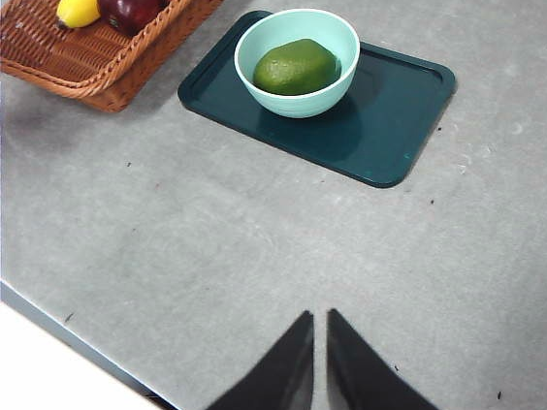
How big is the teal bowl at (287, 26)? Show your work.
Actual size ≈ 12.1 cm
Edges: (257, 101), (341, 17)
Size in pixels = sqrt((341 - 257)^2 + (101 - 17)^2) = 119 px
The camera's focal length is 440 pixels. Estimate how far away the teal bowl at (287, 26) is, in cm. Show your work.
Depth = focal length * actual size / size in pixels = 440 * 12.1 / 119 = 44.7 cm
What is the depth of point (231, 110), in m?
0.466
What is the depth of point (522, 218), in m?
0.384
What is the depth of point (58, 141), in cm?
46.6
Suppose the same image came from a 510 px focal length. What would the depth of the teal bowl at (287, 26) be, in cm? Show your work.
Depth = focal length * actual size / size in pixels = 510 * 12.1 / 119 = 51.9 cm
